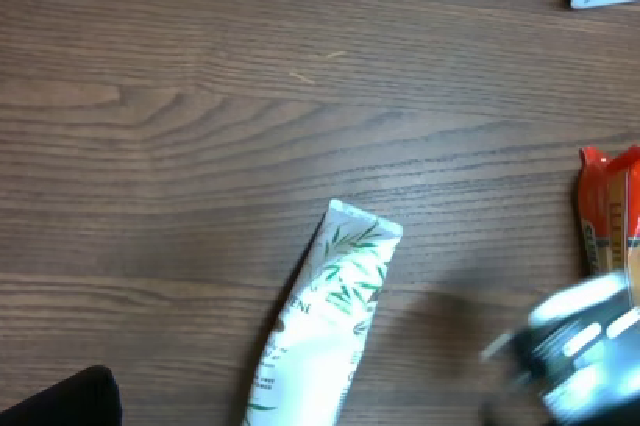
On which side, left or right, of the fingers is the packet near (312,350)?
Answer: left
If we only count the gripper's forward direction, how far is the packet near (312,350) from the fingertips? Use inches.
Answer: approximately 6.2 inches
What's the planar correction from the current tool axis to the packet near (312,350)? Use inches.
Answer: left: 1.5 inches, down: 4.9 inches
